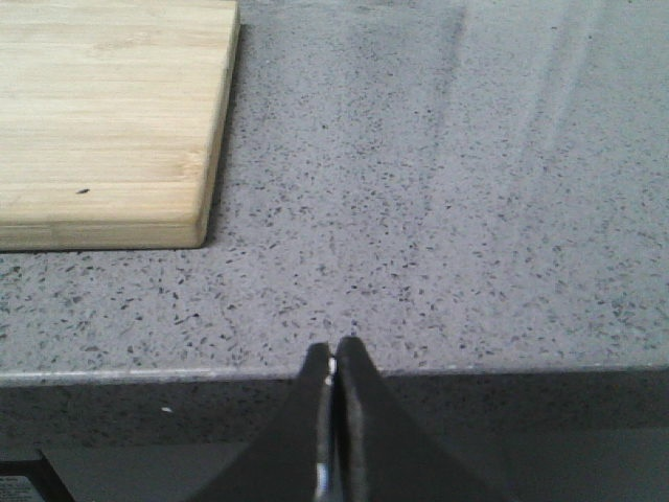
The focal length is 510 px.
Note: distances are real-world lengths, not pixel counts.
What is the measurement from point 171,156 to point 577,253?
0.164m

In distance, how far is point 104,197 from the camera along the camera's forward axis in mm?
187

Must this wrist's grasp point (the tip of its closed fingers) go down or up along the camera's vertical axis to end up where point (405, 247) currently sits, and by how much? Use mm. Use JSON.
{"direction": "up", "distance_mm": 29}

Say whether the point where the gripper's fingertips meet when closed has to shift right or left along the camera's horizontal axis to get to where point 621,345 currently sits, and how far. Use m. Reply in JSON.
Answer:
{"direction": "right", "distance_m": 0.091}

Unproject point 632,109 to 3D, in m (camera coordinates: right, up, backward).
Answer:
(0.173, 0.074, -0.298)

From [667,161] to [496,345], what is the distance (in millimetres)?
162

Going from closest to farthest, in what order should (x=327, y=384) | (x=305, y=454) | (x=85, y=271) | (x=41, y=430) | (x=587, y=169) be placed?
(x=305, y=454) → (x=327, y=384) → (x=41, y=430) → (x=85, y=271) → (x=587, y=169)

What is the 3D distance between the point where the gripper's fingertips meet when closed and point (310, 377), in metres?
0.024

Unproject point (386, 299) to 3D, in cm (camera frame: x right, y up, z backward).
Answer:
(1.9, -2.1, -17.8)

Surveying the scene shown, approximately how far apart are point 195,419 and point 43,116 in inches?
6.03

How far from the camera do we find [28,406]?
0.153 m

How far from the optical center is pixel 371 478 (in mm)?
65

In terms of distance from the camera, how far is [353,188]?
0.227 meters

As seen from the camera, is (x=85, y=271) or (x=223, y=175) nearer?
(x=85, y=271)

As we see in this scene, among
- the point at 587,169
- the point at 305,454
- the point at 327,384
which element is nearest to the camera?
the point at 305,454

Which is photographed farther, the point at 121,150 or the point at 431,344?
the point at 121,150

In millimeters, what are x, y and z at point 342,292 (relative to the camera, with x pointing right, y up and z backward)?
(4, -19, -180)

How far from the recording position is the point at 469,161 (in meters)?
0.248

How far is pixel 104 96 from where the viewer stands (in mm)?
243

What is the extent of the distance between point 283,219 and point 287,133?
0.068 meters

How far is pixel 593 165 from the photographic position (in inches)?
9.83

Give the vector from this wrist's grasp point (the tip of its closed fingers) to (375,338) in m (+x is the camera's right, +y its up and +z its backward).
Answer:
(0.011, 0.000, -0.049)

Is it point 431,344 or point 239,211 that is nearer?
point 431,344

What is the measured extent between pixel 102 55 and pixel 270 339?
201mm

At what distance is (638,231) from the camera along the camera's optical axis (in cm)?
21.3

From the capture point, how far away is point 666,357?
16.5 centimetres

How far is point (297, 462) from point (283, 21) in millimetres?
367
